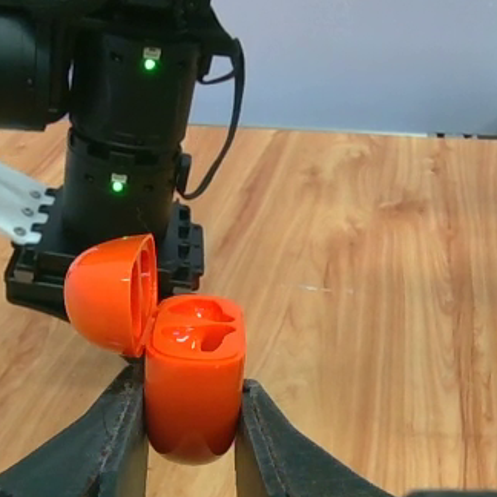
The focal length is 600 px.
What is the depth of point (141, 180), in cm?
27.7
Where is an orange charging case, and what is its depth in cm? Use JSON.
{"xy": [190, 339], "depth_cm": 12.1}
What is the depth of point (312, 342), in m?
0.417
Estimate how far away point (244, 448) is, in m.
0.110
